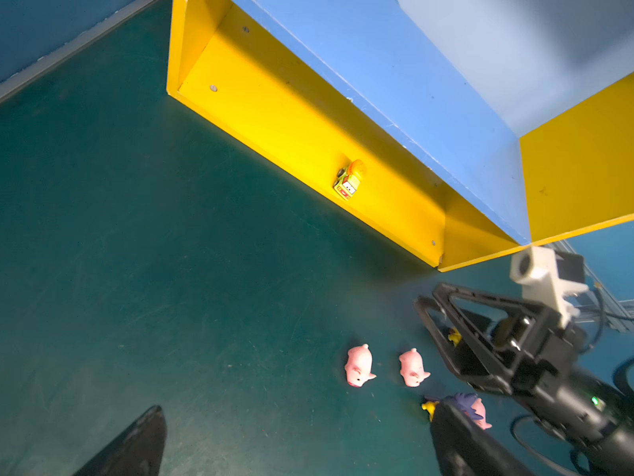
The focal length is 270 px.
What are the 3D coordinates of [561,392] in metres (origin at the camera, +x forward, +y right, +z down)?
(0.209, 0.185, 0.110)

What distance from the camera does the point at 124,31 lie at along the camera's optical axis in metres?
0.308

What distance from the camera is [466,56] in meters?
0.492

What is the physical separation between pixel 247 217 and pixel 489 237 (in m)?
0.382

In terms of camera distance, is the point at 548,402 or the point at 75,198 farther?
the point at 75,198

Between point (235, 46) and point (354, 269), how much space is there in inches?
13.11

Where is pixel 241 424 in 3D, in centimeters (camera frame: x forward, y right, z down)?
(25.2, -7.7, 17.6)

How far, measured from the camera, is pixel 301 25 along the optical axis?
25.6 cm

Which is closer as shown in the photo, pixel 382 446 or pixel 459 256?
pixel 382 446

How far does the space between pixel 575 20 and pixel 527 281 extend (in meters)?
0.389

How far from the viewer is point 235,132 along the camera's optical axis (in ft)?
1.122

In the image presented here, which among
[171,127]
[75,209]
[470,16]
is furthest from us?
[470,16]

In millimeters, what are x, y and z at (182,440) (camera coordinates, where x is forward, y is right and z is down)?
(222, -123, 172)

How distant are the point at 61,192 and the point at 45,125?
6.4 centimetres

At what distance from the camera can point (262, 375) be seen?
0.278 metres

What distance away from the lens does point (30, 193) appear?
0.217m

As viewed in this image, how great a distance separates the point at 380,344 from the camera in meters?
0.380

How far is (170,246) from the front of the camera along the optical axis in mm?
266

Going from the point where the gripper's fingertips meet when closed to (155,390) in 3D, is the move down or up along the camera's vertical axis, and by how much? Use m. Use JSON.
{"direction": "down", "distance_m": 0.072}

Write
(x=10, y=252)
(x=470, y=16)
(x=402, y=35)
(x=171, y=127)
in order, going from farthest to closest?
(x=470, y=16), (x=402, y=35), (x=171, y=127), (x=10, y=252)

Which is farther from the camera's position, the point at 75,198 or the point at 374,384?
the point at 374,384

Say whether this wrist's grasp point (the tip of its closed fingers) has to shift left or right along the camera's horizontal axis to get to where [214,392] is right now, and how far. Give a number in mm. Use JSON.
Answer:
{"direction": "left", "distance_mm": 95}

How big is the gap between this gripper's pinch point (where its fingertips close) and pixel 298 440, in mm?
241

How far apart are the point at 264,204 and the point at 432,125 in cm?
22.1

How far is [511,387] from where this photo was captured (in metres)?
0.223

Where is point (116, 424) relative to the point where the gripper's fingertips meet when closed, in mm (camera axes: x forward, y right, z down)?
(110, -162, 89)

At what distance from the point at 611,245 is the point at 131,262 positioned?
0.952 meters
